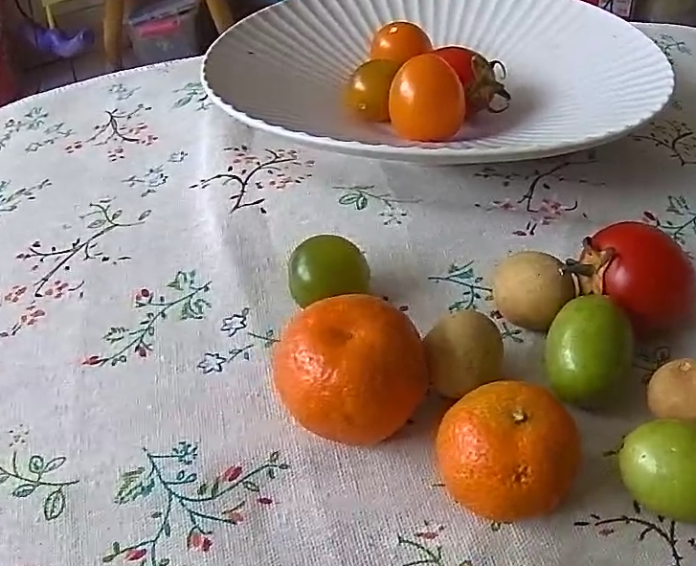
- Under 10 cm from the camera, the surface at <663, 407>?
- no
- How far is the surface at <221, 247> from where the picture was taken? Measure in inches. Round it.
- 11 in
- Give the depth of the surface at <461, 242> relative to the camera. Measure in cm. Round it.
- 26 cm
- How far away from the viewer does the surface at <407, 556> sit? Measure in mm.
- 169 mm
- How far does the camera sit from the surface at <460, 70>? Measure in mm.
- 299 mm
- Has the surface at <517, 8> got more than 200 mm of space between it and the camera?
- yes
